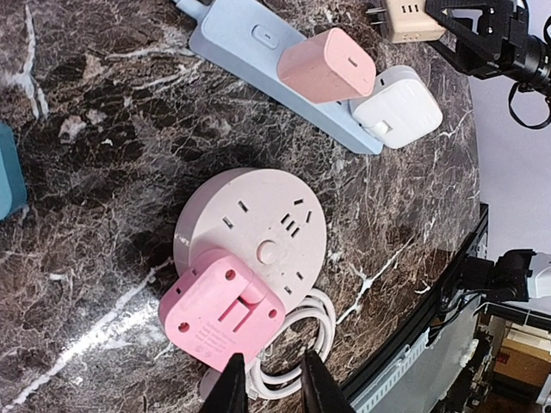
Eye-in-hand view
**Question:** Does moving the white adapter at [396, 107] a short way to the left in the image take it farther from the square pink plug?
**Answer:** No

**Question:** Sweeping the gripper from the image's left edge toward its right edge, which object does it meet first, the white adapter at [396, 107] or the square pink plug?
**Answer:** The square pink plug

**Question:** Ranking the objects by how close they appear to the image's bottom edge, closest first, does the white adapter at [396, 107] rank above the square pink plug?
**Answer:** No

